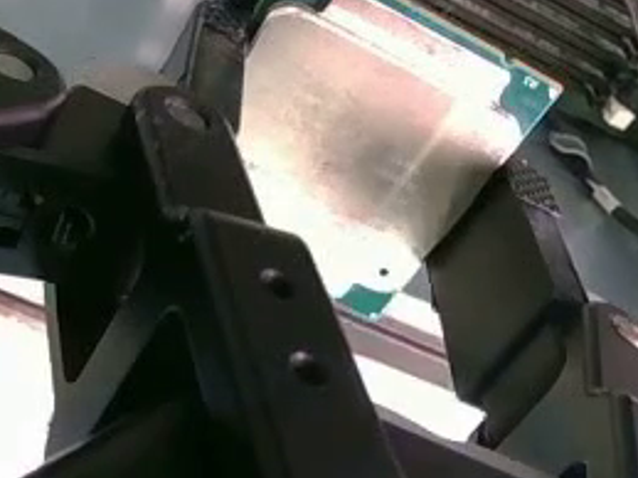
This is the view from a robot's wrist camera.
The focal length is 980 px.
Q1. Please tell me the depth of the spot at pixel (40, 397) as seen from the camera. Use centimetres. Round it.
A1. 42

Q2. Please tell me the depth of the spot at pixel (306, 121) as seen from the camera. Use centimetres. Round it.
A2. 14

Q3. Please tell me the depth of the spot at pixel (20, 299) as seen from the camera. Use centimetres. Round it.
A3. 44

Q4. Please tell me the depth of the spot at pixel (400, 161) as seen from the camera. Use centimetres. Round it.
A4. 15

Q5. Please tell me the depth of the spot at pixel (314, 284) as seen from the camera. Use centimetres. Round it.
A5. 9

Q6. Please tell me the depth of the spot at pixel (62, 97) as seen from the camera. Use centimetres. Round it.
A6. 11

